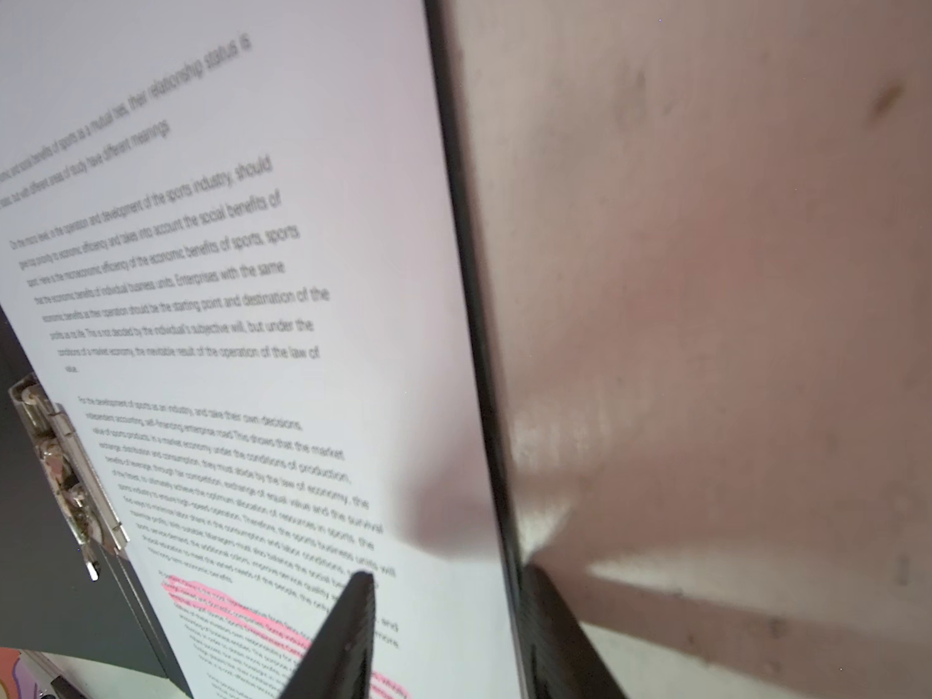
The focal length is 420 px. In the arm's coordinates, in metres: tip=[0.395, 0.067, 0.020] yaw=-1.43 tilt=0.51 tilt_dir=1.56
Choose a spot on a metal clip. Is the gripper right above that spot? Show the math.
Metal clip: at (70, 475)
Where the gripper would land: (457, 562)
Error right in the image: about -0.196 m
Error up in the image: about -0.042 m, after correcting for the viewing angle (in raw pixels, the point is above the landing spot)
Image right, in the arm's axes = (cos(yaw), sin(yaw)) = (cos(-1.43), sin(-1.43)) = (0.140, -0.990)
Image up, in the arm's axes = (-sin(yaw), cos(yaw)) = (0.990, 0.140)
Move = error right * image right + error up * image up = -0.196 * (0.140, -0.990) + (-0.042) * (0.990, 0.140) = (-0.069, 0.188) m
Goal = tip + move = (0.395, 0.067) + (-0.069, 0.188) = (0.326, 0.255) m
Distance to move = sqrt((-0.069)^2 + 0.188^2) = 0.200 m
Lined up (within 0.02 m)? 0.200 >= 0.02, so no
